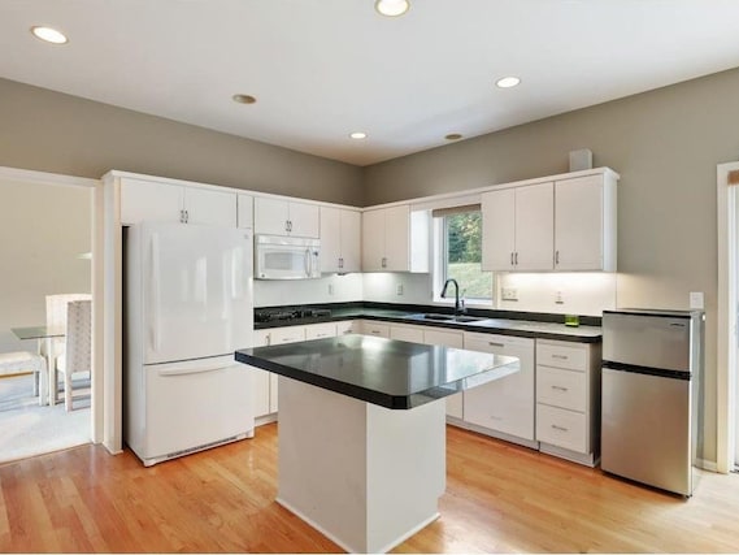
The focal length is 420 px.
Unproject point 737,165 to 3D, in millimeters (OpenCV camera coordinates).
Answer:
(2410, -732, 2804)

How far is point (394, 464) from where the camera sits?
2.04 m

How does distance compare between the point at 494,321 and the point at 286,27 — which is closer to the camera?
the point at 286,27

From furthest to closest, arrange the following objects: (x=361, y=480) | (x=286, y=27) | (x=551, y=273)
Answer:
(x=551, y=273), (x=286, y=27), (x=361, y=480)

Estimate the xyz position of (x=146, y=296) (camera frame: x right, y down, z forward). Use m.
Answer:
(-1.57, 0.14, 2.94)

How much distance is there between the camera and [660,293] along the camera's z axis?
3100 millimetres

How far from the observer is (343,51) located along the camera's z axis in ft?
8.45

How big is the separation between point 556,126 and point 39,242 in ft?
21.1

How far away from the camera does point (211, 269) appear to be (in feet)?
10.6

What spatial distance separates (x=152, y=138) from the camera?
3578 mm

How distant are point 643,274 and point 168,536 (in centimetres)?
350

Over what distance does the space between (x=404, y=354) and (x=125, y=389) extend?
237 cm

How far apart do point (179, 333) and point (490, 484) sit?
237cm

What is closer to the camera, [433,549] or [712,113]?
[433,549]

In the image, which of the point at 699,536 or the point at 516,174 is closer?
the point at 699,536

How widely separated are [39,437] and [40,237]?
11.1ft

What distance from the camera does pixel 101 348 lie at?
3.31 m

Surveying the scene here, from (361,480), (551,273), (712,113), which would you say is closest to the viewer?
(361,480)

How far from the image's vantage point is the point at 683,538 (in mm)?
2149

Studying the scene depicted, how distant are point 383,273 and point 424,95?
2.27 metres

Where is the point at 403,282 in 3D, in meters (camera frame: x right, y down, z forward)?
(0.39, 0.06, 4.85)

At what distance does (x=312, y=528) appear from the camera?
2.20m

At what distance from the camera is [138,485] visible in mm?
2681
